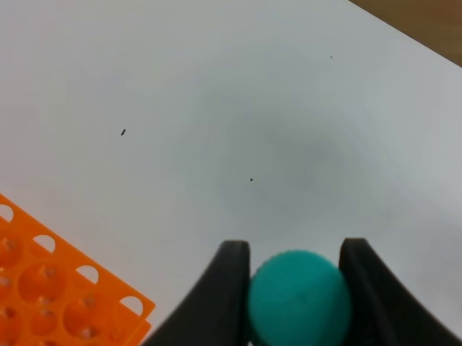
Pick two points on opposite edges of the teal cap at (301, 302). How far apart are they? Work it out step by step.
Physical size ≈ 1.9 cm
Endpoints: (249, 302), (350, 302)
Apparent size = 350 − 249 = 101 px
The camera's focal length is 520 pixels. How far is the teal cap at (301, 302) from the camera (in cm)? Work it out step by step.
Depth = focal length × physical size / apparent size = 520 × 1.9 / 101 = 9.8 cm
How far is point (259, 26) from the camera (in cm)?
54.1
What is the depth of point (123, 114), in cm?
45.0
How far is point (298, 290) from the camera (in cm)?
9.6
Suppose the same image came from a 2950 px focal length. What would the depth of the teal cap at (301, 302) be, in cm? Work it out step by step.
Depth = focal length × physical size / apparent size = 2950 × 1.9 / 101 = 55.5 cm
